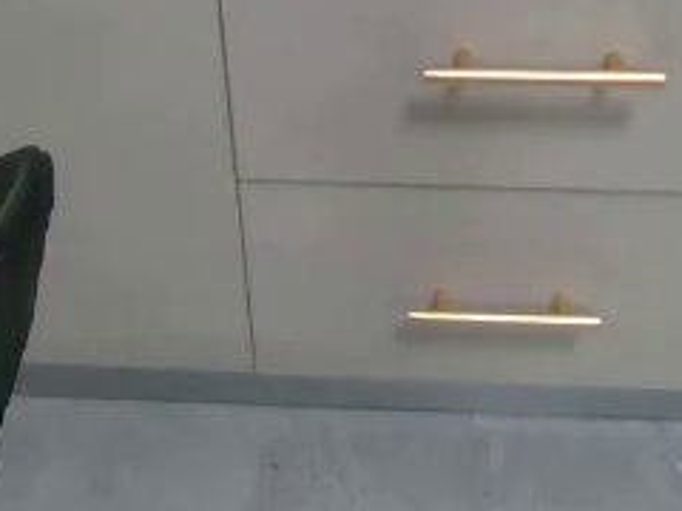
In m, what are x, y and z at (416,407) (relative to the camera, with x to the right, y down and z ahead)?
(0.069, 0.139, 0.864)

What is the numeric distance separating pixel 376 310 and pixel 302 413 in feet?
0.40

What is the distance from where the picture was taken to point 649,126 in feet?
2.15

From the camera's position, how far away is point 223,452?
0.83 meters

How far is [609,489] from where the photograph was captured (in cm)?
79.0

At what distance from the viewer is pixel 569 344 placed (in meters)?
0.85

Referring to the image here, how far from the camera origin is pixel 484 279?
0.78 m

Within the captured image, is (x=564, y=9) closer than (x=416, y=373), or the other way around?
(x=564, y=9)

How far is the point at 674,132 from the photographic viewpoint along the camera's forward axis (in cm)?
66.0

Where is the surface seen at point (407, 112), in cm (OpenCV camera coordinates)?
(4.7, -10.3, 65.5)

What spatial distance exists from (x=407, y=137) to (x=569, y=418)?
1.087ft

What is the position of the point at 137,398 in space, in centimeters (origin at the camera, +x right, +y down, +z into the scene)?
(-19.1, 13.3, 87.7)

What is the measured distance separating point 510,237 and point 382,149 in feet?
0.45

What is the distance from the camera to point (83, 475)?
824 mm

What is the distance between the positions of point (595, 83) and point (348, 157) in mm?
186

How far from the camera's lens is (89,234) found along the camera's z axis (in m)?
0.76

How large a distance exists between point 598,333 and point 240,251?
33.1cm

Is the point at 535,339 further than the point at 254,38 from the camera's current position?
Yes

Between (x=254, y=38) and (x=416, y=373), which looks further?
(x=416, y=373)

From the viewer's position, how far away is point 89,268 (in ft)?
2.61

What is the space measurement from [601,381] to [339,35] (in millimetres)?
449
